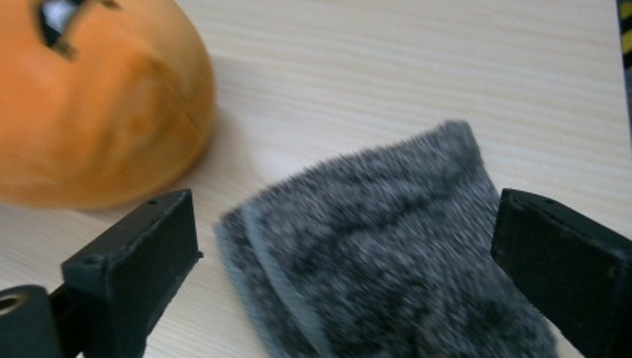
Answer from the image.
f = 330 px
Question: what is distance of the spot at (277, 217) to the camera
Reply in plain English.
Answer: The depth is 5.9 inches.

Question: How far off is the grey furry cloth @ (388, 246) from whoever took this picture? Reply in plain English.
Answer: Its depth is about 5.3 inches.

Question: Say the depth of the spot at (465, 294). Reply in plain English.
Answer: It's 4.5 inches away.

Question: Is it the case that the spot at (152, 24) is closer to the camera than the spot at (279, 137)? (Y/N)
Answer: Y

Question: Looking at this photo, what's the depth of the spot at (94, 185)? Reply in plain English.
Answer: Its depth is about 6.0 inches.

Question: How far off is the spot at (379, 38) from whoever took this picture? Reply in plain English.
Answer: The depth is 9.6 inches.

Question: Not the pixel distance, the real one: how far is the grey furry cloth @ (388, 246) from the spot at (379, 38)? Reply in plain English.
Answer: Roughly 6.8 inches.

Question: Estimate the real-world distance between the spot at (492, 121) and the spot at (152, 24). Reply in plain English.
Answer: Somewhere around 7.7 inches.

